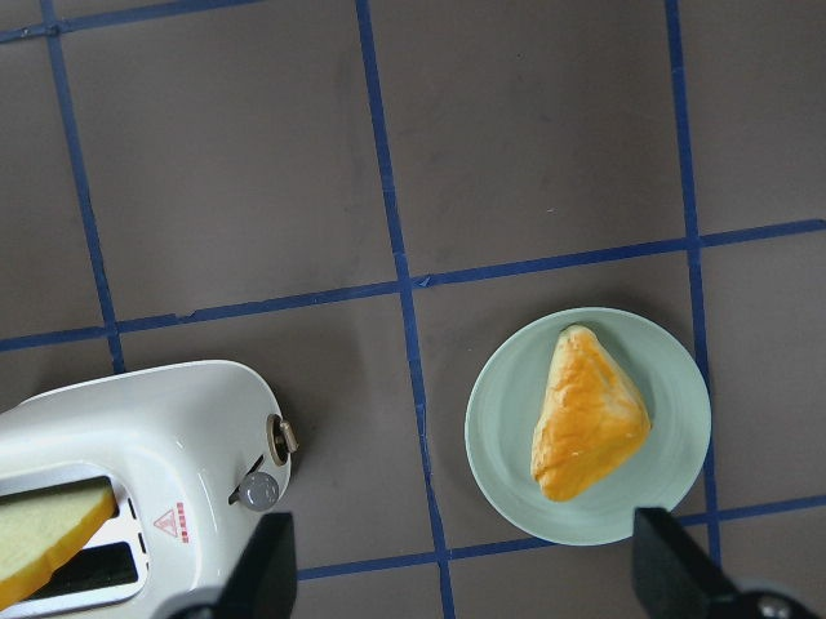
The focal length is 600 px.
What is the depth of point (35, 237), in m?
0.48
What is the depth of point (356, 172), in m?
0.48
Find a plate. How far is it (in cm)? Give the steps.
Location: (509, 390)
Edges: (482, 492), (690, 357)
Size in the image = sqrt((690 - 482)^2 + (492 - 357)^2) = 248 px
Actual size ≈ 20.2 cm
Depth = focal length * actual size / size in the image = 600 * 20.2 / 248 = 48.9 cm
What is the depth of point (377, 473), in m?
0.52
